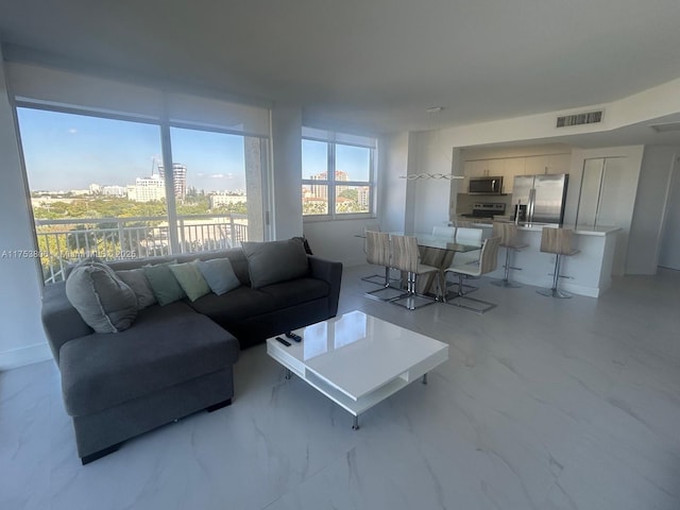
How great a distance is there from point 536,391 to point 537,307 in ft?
6.75

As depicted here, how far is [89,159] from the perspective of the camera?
333 centimetres

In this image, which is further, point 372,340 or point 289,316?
point 289,316

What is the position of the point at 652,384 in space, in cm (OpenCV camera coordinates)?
(227, 94, 237)

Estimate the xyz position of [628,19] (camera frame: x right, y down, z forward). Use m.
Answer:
(1.93, -1.57, 2.18)

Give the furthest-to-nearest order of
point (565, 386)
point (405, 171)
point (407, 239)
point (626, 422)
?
1. point (405, 171)
2. point (407, 239)
3. point (565, 386)
4. point (626, 422)

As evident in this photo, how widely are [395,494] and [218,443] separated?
97 centimetres

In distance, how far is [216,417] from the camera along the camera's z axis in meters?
2.00

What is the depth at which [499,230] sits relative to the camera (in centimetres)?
480

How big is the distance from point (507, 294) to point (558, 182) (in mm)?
2841

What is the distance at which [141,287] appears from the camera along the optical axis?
2611 mm

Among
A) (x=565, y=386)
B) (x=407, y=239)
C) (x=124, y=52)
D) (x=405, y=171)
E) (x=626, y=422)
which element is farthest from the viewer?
(x=405, y=171)

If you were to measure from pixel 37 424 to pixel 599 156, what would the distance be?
7630mm

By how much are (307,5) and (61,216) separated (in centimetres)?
333

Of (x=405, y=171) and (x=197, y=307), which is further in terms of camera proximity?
(x=405, y=171)

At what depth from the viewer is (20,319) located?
8.68 feet

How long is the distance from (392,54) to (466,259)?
2848mm

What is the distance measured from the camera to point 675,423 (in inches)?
77.2

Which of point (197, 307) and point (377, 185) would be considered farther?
point (377, 185)

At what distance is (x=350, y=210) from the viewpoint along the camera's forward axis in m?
6.17

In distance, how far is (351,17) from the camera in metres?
2.18

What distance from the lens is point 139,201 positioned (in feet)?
12.1

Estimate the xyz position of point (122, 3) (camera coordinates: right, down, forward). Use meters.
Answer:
(-1.36, -1.58, 2.05)
